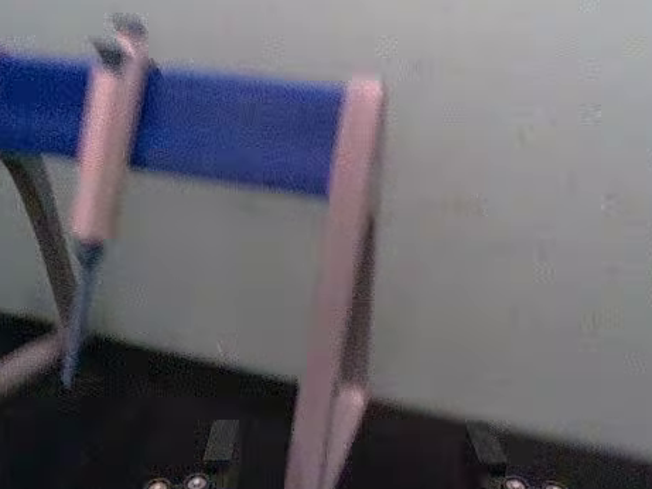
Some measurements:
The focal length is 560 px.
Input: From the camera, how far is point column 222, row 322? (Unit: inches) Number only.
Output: 20.5
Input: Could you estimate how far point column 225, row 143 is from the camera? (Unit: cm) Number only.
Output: 34.5
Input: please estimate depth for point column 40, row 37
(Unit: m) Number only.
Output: 0.493
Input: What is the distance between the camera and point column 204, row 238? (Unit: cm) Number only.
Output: 50.3
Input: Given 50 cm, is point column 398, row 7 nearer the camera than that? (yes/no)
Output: Yes
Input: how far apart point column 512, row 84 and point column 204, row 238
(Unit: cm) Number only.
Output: 28.6
